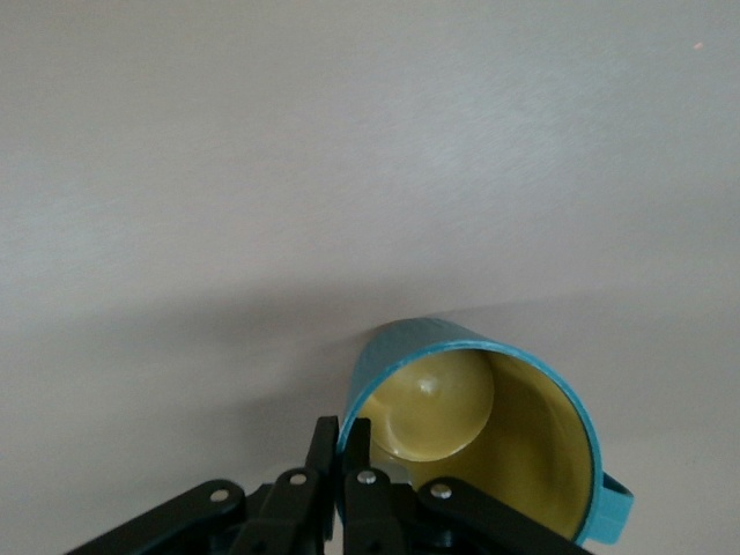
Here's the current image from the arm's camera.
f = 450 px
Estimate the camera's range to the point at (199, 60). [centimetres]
Roughly 22.1 centimeters.
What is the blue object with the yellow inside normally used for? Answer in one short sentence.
It is normally used for drinking beverages such as coffee or tea.
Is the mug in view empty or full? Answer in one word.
Empty
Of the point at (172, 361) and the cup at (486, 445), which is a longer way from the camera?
The point at (172, 361).
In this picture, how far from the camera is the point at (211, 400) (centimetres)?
Roughly 24.4 centimeters.
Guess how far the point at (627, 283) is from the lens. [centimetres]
Roughly 22.9 centimeters.
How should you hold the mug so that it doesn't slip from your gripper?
Grip its rim or handle firmly
